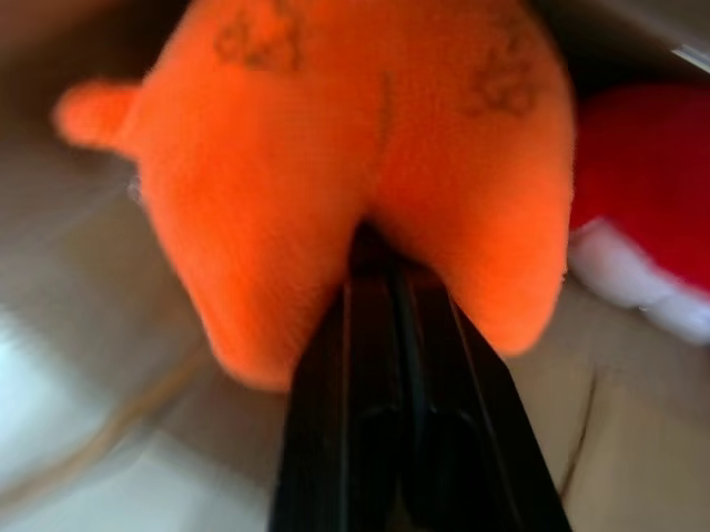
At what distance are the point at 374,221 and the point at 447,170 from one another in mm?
17

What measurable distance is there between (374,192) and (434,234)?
15 mm

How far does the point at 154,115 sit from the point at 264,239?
3.4cm

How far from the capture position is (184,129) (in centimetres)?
8.0

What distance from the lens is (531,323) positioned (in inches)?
3.78

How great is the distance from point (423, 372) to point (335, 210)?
0.033 metres

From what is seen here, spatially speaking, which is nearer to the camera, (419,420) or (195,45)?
(419,420)

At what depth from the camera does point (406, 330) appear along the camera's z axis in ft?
0.217

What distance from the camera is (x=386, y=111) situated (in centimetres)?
7.9

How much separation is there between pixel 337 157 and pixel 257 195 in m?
0.015

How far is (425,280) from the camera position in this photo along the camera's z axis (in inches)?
3.05

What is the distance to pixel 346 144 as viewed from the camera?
7.7 centimetres

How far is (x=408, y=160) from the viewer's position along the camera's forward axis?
0.081 m

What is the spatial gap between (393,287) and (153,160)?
52 millimetres

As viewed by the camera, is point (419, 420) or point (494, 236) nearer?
point (419, 420)

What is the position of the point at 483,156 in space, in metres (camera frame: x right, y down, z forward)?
(0.025, -0.021, 0.082)

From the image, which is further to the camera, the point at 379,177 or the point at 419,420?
the point at 379,177

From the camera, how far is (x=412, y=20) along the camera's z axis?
0.253 ft

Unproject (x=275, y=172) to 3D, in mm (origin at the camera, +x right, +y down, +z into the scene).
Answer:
(-13, -16, 76)

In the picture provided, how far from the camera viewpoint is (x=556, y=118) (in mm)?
85

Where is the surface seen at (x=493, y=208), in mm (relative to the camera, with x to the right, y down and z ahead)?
(28, -11, 84)
